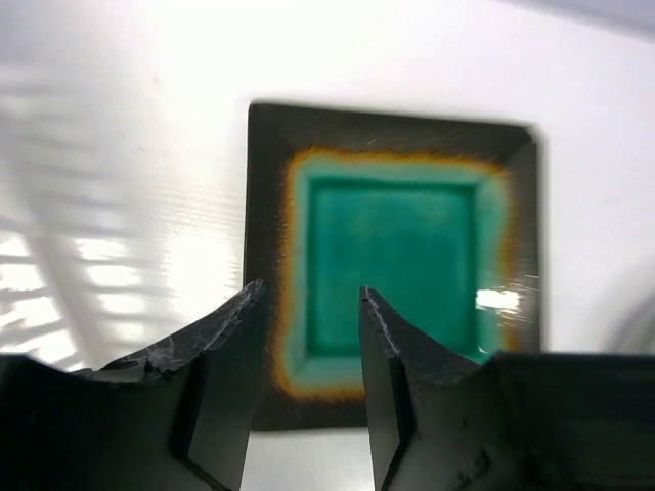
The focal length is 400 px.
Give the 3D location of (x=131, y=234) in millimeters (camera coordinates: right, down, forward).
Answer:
(-129, -10, 263)

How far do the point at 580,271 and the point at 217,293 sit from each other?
0.272 m

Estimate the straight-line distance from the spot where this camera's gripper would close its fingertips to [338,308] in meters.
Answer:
0.122

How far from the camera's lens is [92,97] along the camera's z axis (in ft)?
0.873

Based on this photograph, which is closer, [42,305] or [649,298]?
[42,305]

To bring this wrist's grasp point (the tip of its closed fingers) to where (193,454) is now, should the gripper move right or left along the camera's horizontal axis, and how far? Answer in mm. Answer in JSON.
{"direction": "left", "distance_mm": 18}

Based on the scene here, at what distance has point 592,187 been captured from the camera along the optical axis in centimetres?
31.5

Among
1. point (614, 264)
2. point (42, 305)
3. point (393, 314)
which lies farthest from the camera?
point (614, 264)

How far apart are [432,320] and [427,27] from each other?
0.727 feet

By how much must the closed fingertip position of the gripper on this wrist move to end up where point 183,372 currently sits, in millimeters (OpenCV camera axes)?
(-19, 5, -81)

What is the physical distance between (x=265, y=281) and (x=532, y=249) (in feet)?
0.633

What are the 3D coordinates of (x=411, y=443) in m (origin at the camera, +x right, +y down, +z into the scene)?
(0.013, 0.030, 0.062)

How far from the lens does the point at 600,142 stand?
1.046 feet

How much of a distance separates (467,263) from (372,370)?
20.3 cm

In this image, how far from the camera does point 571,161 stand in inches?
12.35

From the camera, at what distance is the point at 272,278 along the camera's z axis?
10.03 inches

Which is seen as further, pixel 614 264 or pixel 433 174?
pixel 614 264

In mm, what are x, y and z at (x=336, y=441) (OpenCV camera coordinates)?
(6, 131, 273)

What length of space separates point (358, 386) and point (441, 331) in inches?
2.69

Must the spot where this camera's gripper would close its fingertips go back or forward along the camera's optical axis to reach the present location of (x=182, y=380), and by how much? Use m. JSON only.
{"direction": "back", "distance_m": 0.083}

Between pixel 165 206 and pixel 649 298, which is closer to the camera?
pixel 165 206

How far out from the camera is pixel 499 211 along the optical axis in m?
0.287

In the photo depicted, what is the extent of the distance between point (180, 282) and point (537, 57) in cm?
32.1

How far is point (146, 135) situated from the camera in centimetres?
27.0

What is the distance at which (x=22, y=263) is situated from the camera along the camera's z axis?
0.246 meters

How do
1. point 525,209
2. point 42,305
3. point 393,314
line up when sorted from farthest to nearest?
point 525,209
point 42,305
point 393,314

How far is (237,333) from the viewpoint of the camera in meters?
0.105
